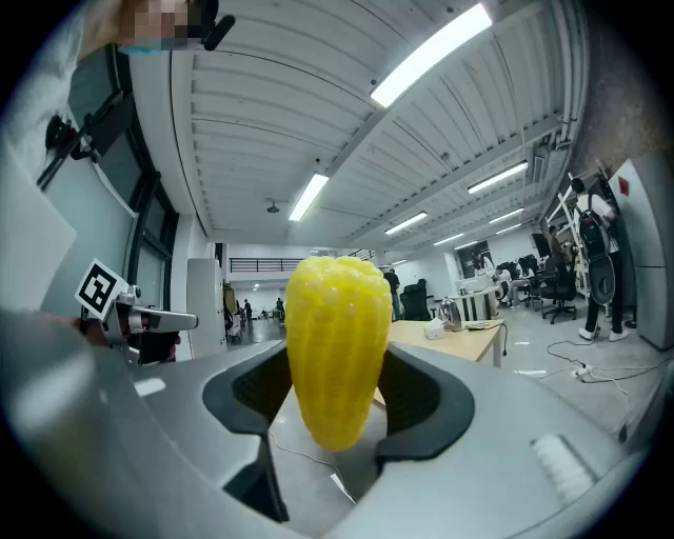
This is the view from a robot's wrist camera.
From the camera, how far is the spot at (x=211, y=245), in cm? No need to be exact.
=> Estimated at 355cm.
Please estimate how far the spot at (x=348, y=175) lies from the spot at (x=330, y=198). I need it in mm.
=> I'd say 646mm.
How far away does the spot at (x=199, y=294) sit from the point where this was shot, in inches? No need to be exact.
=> Its depth is about 72in.
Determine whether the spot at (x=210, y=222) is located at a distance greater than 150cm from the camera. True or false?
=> true
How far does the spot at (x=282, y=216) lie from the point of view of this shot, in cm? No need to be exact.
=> Approximately 317cm.
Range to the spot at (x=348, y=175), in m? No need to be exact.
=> About 2.28m.
